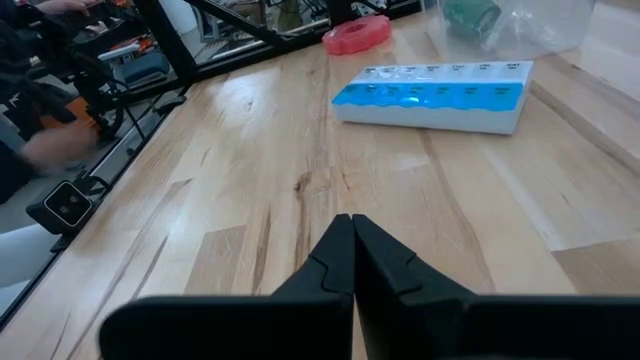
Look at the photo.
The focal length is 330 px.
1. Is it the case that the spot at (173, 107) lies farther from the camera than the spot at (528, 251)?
Yes
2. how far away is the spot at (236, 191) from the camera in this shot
355 mm
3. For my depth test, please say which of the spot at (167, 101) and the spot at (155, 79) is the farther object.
The spot at (155, 79)
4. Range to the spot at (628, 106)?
273 mm
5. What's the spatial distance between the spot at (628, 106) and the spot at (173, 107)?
677 mm
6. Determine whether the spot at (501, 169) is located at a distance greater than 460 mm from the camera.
No
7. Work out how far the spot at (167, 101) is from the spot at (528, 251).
677 mm
